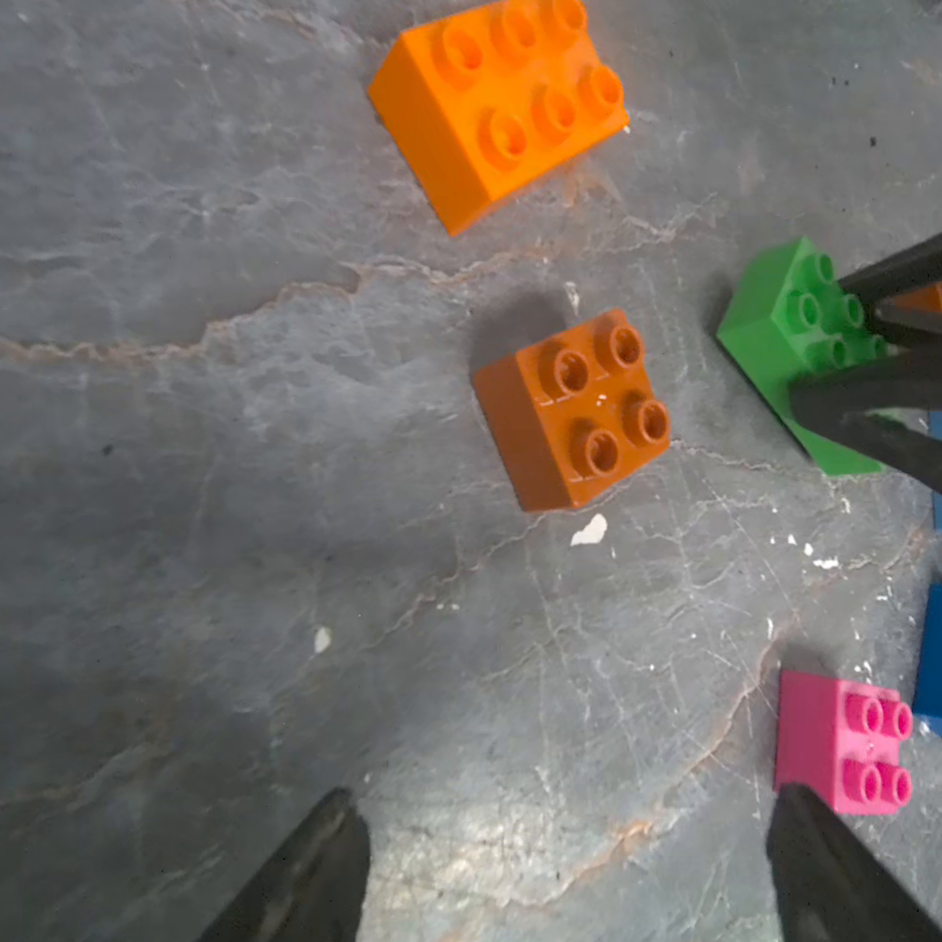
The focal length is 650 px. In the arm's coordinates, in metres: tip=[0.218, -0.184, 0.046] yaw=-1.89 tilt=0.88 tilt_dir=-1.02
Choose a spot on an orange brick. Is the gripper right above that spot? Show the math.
Orange brick: at (497, 95)
Going straight down, the gripper lands at: (440, 747)
Offset right in the image ≈ 0.000 m
Offset up in the image ≈ 0.120 m
Image right, in the arm's axes = (cos(yaw), sin(yaw)) = (cos(-1.89), sin(-1.89)) = (-0.314, -0.949)
Image up, in the arm's axes = (-sin(yaw), cos(yaw)) = (0.949, -0.314)
Move = offset right * image right + offset up * image up = 0.000 * (-0.314, -0.949) + 0.120 * (0.949, -0.314) = (0.114, -0.038) m
Goal = tip + move = (0.218, -0.184) + (0.114, -0.038) = (0.332, -0.222) m
Length of the move = sqrt(0.114^2 + (-0.038)^2) = 0.120 m
Lined up (within 0.02 m)? 0.120 >= 0.02, so no
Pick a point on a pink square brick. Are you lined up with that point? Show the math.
Pink square brick: at (845, 722)
Going straight down, the gripper lands at: (440, 747)
Offset right in the image ≈ 0.109 m
Offset up in the image ≈ -0.008 m, ignoring height (the point only appears above the landing spot because of the viewpoint)
Image right, in the arm's axes = (cos(yaw), sin(yaw)) = (cos(-1.89), sin(-1.89)) = (-0.314, -0.949)
Image up, in the arm's axes = (-sin(yaw), cos(yaw)) = (0.949, -0.314)
Move = offset right * image right + offset up * image up = 0.109 * (-0.314, -0.949) + (-0.008) * (0.949, -0.314) = (-0.042, -0.101) m
Goal = tip + move = (0.218, -0.184) + (-0.042, -0.101) = (0.176, -0.285) m
Length of the move = sqrt((-0.042)^2 + (-0.101)^2) = 0.109 m
Lined up (within 0.02 m)? 0.109 >= 0.02, so no
